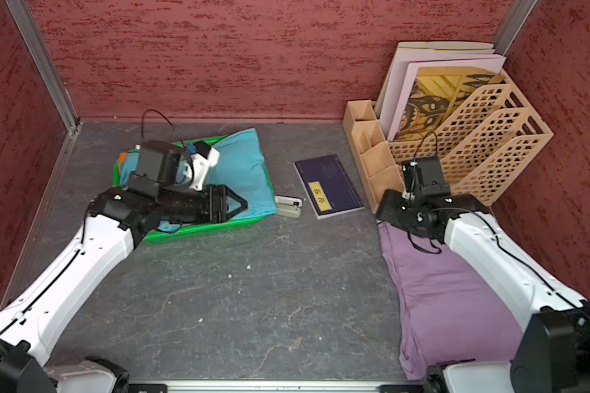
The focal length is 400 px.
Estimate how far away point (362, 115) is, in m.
1.20
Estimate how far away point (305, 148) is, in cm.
117.4
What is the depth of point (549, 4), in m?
0.89
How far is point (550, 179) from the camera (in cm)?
89.1
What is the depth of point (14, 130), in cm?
97.2
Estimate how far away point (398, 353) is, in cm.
80.6
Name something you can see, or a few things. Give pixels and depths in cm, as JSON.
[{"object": "pale pink folder", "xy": [410, 57], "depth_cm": 100.0}, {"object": "yellow patterned magazine", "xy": [435, 93], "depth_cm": 99.6}]
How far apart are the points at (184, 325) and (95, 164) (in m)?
0.53
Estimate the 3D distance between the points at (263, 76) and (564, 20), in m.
0.69
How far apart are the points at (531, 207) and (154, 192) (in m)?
0.88
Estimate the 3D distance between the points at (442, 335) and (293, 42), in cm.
75.9
